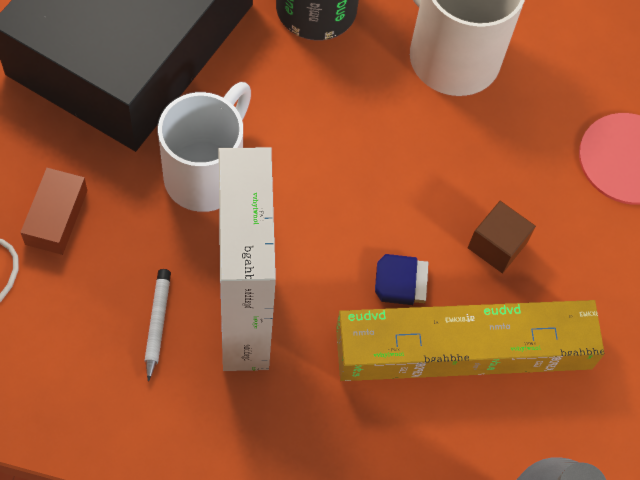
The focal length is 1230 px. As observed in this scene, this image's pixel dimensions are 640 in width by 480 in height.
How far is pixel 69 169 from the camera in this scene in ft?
3.388

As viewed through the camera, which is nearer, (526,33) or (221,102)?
(221,102)

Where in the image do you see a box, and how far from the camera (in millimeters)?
[468, 340], 949 millimeters

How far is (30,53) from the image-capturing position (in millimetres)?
998

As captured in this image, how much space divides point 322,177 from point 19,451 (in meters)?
0.334

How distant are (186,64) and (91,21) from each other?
88 millimetres

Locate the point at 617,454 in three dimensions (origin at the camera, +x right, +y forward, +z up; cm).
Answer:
(23.2, 95.8, -16.8)

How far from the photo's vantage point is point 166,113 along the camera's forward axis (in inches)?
38.15

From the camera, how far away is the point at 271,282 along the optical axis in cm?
80.7

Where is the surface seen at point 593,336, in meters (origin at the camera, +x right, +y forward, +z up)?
(0.213, 0.957, -0.075)

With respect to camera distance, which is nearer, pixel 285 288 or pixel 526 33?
pixel 285 288

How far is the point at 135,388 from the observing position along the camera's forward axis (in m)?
0.956

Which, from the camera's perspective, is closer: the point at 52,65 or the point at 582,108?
the point at 52,65

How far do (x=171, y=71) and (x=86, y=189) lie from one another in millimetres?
121

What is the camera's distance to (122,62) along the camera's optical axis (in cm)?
99.0

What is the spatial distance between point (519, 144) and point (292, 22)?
0.227m

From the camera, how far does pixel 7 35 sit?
995 mm

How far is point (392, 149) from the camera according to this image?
3.478ft
